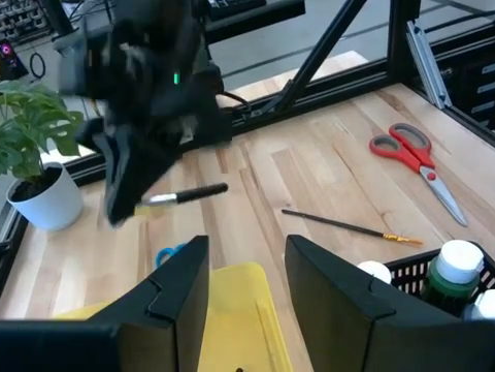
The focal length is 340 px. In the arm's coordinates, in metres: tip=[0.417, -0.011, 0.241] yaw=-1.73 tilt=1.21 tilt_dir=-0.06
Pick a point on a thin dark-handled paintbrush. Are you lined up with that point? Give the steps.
Thin dark-handled paintbrush: at (388, 237)
Spot straight below the gripper: below the picture
Gap right in the picture ≈ 0.124 m
Gap up in the picture ≈ 0.183 m
Picture right, in the arm's axes = (cos(yaw), sin(yaw)) = (cos(-1.73), sin(-1.73)) = (-0.159, -0.987)
Picture up, in the arm's axes = (-sin(yaw), cos(yaw)) = (0.987, -0.159)
Move = gap right × picture right + gap up × picture up = 0.124 × (-0.159, -0.987) + 0.183 × (0.987, -0.159) = (0.161, -0.151) m
Target = tip + move = (0.417, -0.011) + (0.161, -0.151) = (0.578, -0.162) m
Length of the move = √(0.161² + (-0.151)²) = 0.221 m
Lined up (within 0.02 m)? 0.221 ≥ 0.02, so no
